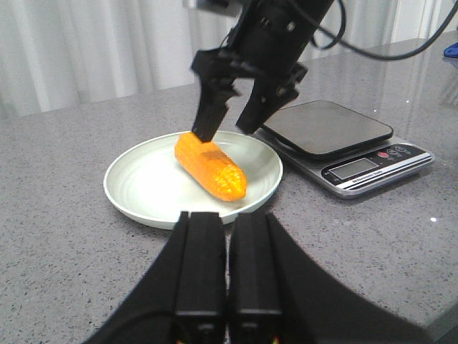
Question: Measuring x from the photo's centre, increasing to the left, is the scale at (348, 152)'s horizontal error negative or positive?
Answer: negative

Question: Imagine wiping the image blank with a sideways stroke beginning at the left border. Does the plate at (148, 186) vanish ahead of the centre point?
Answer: yes

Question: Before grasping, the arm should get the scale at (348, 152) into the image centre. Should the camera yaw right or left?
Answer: right

